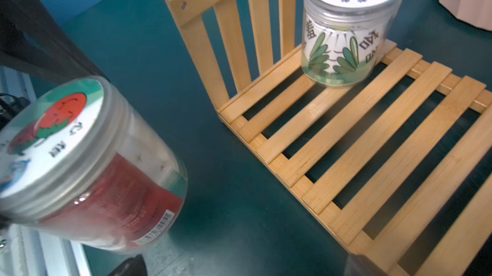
* **the tomato jar at (77, 171) vertical displacement from TCP boresight, wrist camera (centimetres):** 3 up
* **camera range to the tomato jar at (77, 171) (centimetres):** 11
* **the tomato jar at (77, 171) offset from gripper (L/R) (centimetres):** 8 left
